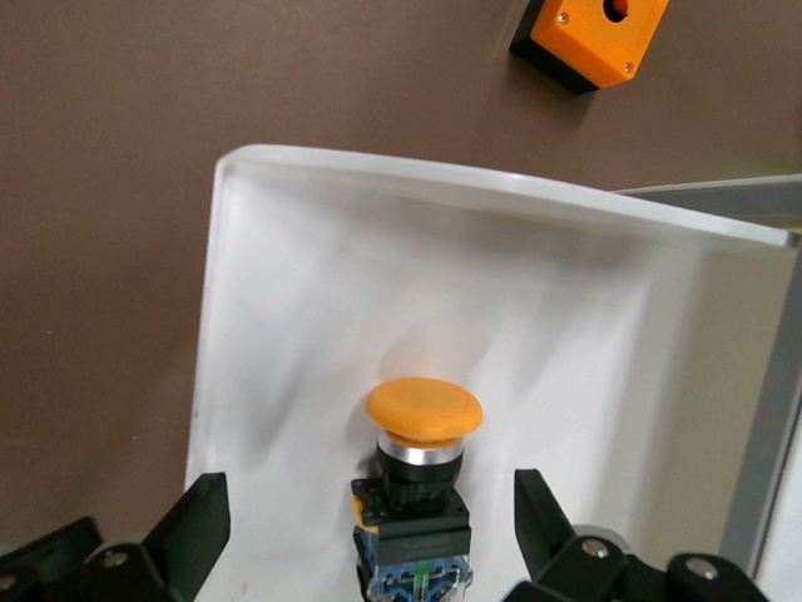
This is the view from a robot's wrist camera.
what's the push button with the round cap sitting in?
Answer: it's in a white bin.
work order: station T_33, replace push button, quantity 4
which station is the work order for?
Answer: the work order is for station T_33.
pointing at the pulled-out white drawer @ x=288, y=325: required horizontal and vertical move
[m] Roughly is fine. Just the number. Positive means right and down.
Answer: -0.03, -0.05
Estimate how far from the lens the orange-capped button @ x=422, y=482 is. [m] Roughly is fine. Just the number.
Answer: 0.19
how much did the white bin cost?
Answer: can't tell from the photo
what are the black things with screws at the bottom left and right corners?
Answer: they look like the fingers of a gripper.
